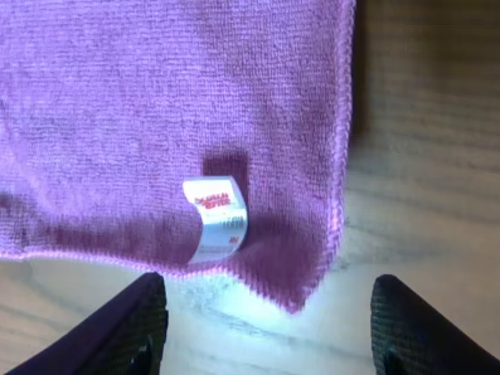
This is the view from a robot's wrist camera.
- Is the TCP nearer the white tag at x=212, y=191 or the lilac cloth at x=102, y=64?
- the white tag
